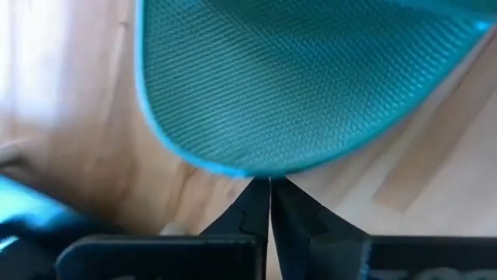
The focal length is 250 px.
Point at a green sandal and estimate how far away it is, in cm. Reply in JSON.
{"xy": [295, 78], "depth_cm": 10.3}
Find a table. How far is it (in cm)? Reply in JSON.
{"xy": [94, 156], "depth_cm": 13.6}
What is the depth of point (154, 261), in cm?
3.5
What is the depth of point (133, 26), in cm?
10.8
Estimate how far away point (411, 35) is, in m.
0.090
